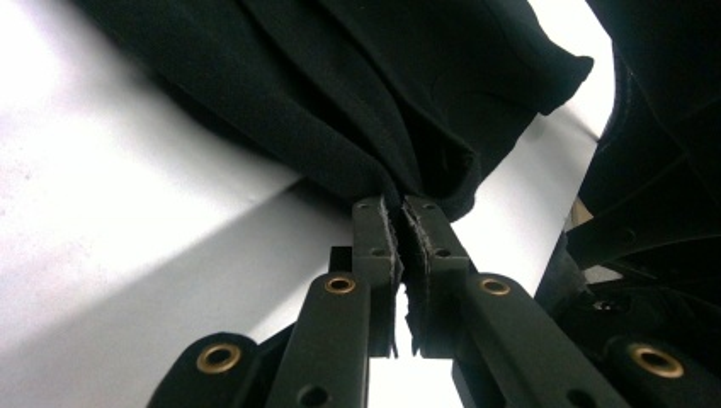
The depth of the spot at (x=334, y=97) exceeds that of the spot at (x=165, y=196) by 26 mm.
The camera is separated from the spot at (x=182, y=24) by 94 mm.
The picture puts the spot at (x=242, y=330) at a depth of 114 mm.
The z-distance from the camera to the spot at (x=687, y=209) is 429 mm.
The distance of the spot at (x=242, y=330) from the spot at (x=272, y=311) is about 11 mm.
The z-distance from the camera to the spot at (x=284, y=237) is 133 mm.
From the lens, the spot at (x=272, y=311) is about 122 mm away.
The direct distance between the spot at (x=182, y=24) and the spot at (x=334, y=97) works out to 58 mm.
